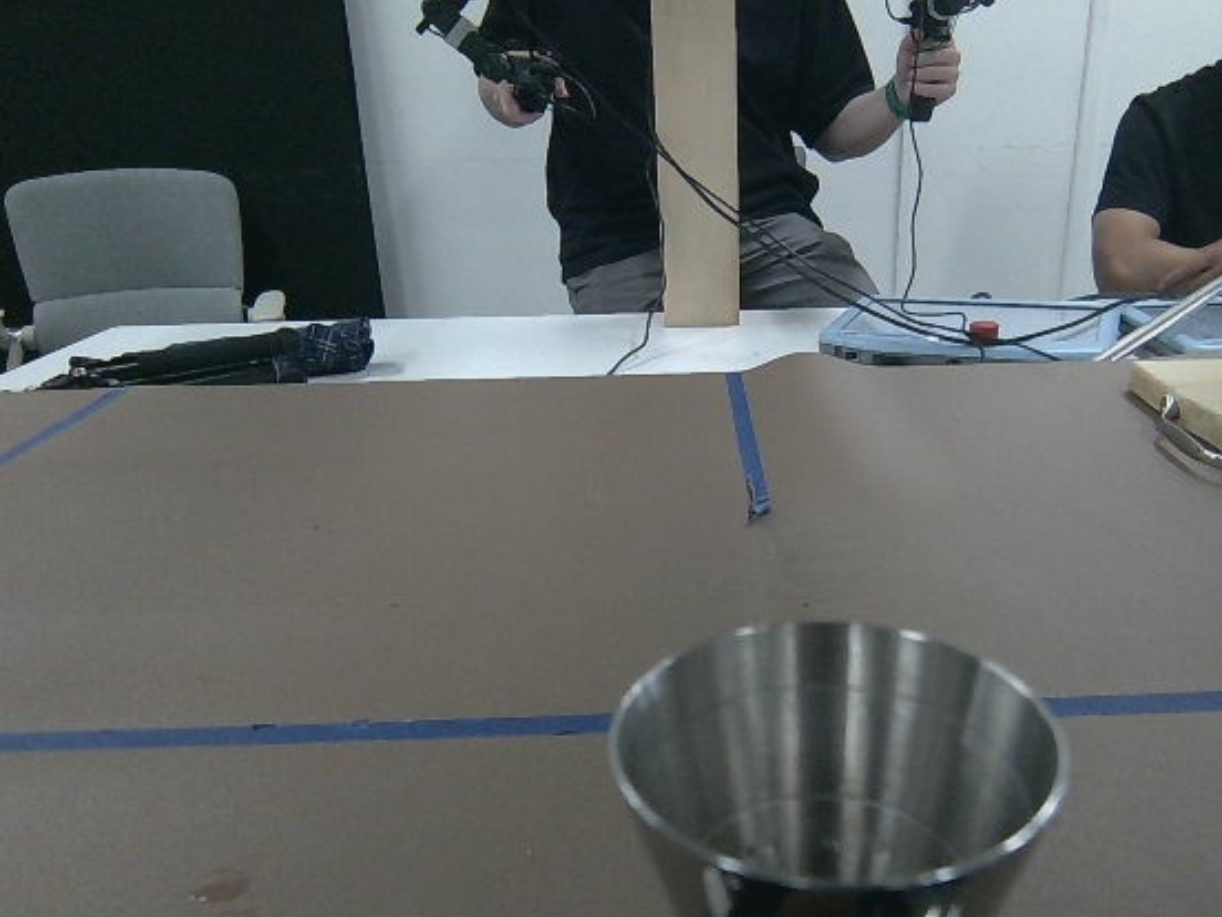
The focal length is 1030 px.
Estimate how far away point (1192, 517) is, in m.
0.451
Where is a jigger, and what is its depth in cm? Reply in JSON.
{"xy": [837, 787], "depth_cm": 15.0}
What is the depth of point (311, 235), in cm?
229.2
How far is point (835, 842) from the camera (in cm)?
15.0
